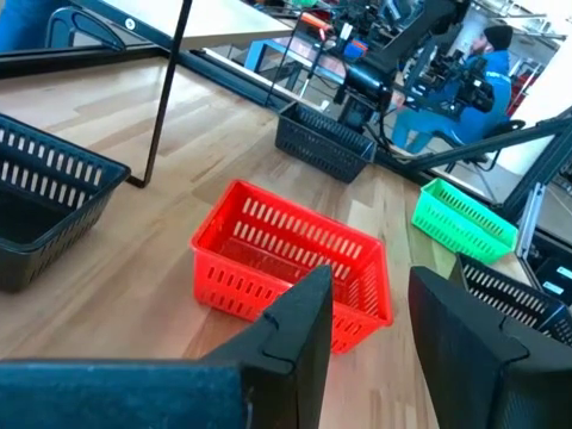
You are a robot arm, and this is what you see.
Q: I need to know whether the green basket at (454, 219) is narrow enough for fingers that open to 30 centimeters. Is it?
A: yes
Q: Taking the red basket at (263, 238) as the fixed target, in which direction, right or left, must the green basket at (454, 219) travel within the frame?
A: left
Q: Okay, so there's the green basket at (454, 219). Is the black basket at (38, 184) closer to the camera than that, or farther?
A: closer
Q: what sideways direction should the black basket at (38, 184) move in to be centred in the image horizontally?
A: right
